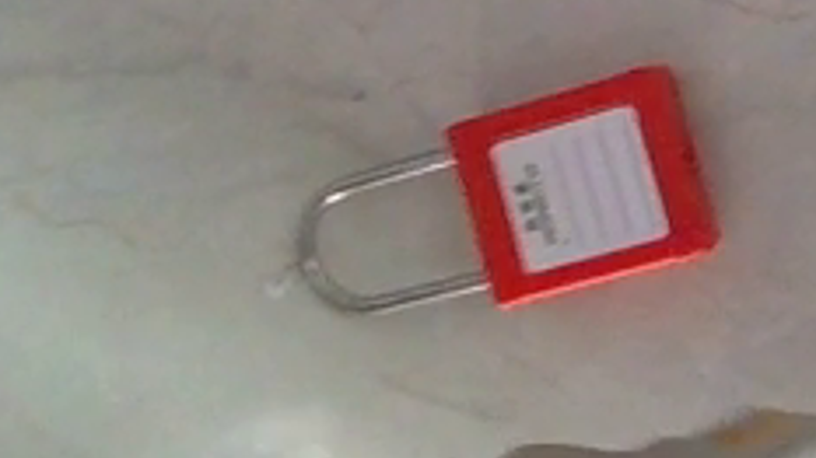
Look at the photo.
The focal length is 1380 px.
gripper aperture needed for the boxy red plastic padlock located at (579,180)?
about 3.8 cm
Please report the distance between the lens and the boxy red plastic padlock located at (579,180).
about 27.0 cm
